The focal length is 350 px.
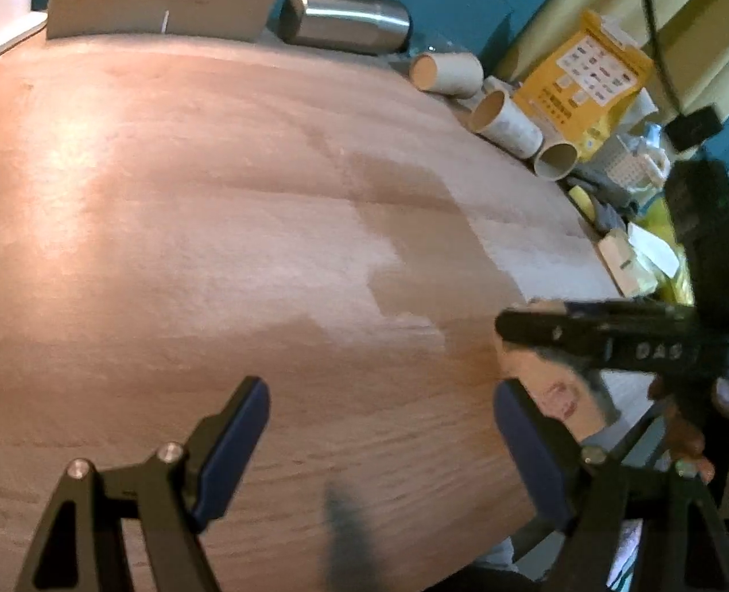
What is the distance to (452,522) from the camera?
0.158m

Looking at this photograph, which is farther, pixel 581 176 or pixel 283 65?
pixel 581 176

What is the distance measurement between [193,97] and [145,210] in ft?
0.395

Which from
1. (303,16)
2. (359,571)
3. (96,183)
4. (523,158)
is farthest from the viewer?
(523,158)

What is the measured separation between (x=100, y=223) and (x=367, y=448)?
0.182 m

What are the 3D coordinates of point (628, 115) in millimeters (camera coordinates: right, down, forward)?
(449, -312, 416)

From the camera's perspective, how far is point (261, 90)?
10.13 inches

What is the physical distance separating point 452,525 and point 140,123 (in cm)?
31.6

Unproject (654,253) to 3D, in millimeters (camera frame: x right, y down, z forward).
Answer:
(403, -59, 365)

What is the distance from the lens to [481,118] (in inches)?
15.62

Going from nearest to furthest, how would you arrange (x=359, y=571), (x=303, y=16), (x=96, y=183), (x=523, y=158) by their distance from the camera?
(x=359, y=571)
(x=96, y=183)
(x=303, y=16)
(x=523, y=158)

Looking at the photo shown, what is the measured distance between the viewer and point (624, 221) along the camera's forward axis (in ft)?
1.408

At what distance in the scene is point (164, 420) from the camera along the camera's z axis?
0.125 metres

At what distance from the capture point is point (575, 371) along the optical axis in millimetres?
157

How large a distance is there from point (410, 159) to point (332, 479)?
0.870 ft

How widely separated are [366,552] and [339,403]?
0.076 m

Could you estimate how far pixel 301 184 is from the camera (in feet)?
0.735

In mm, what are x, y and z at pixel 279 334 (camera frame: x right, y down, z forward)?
(-42, 19, 170)

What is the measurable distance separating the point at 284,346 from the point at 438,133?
0.304 m

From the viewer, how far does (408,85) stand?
0.398 meters

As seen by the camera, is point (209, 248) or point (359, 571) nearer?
point (359, 571)

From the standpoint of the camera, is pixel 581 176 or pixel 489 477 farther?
pixel 581 176

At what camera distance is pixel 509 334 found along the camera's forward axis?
0.179m
